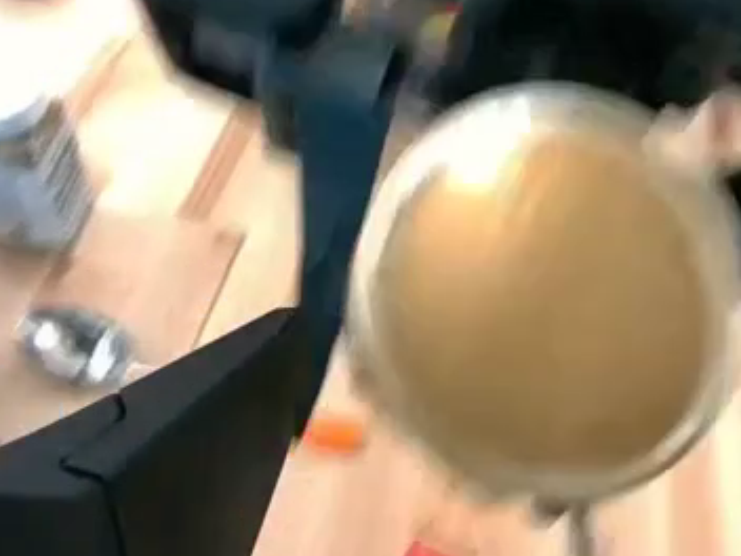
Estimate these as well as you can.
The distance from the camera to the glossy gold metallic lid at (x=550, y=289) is 10 centimetres.
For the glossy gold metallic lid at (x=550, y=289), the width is 6 centimetres.
